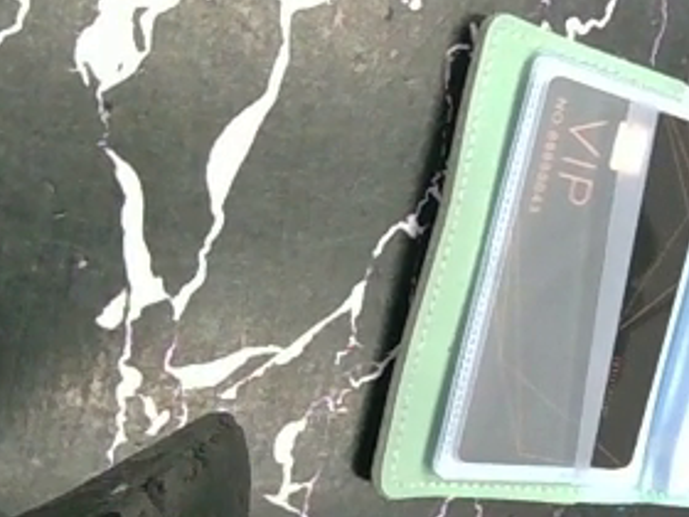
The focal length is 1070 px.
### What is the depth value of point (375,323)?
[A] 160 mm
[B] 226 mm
[B] 226 mm

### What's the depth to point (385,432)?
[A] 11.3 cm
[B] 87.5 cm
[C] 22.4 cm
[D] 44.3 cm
[C] 22.4 cm

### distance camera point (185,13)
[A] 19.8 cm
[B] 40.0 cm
[A] 19.8 cm

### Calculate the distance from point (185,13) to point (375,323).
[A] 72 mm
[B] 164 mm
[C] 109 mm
[A] 72 mm

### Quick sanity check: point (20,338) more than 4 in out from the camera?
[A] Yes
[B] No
[A] Yes

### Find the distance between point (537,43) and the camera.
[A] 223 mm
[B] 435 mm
[A] 223 mm

